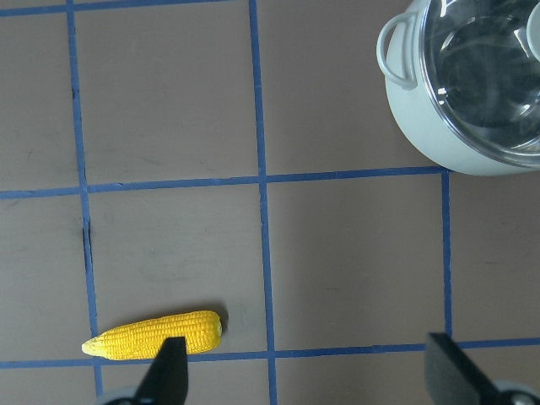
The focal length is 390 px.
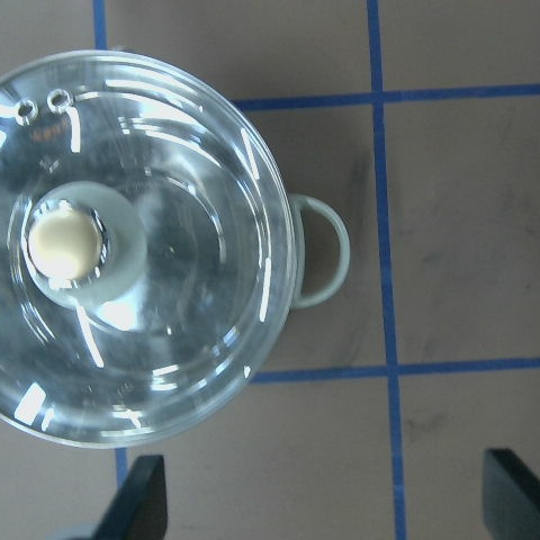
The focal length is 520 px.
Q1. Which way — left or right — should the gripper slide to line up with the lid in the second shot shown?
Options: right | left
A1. left

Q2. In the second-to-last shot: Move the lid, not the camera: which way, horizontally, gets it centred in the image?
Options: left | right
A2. left

